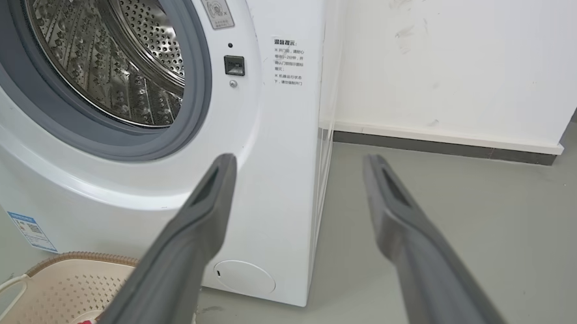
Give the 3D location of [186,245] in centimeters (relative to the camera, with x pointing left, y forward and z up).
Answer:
(2.4, 7.6, -1.9)

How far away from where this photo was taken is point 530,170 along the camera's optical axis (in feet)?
3.156

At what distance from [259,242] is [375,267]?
12.74 inches

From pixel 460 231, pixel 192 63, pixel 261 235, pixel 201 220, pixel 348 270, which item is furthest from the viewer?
pixel 460 231

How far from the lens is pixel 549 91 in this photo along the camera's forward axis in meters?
0.831

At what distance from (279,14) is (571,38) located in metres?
0.853

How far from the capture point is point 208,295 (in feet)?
2.163

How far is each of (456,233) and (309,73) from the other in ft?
2.155

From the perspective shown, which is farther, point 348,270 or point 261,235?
point 348,270

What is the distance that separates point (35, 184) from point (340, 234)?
61.9 centimetres

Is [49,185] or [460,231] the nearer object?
[49,185]

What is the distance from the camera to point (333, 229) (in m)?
0.797

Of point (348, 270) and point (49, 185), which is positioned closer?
point (49, 185)

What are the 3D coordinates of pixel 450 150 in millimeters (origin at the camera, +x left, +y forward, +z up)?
(-515, 1008, 38)

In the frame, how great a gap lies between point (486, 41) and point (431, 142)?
13.01 inches

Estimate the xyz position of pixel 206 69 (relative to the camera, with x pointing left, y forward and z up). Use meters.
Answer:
(0.095, 0.369, 0.108)

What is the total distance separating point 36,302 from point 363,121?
35.19 inches

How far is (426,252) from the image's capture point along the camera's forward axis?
0.079 meters

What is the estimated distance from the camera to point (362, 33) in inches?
33.57

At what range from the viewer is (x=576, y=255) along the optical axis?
722 millimetres

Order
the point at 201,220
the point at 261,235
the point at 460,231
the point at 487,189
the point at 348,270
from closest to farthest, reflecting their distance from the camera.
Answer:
the point at 201,220
the point at 261,235
the point at 348,270
the point at 460,231
the point at 487,189

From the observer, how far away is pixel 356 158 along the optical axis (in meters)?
1.018

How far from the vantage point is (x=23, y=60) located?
1.537 ft
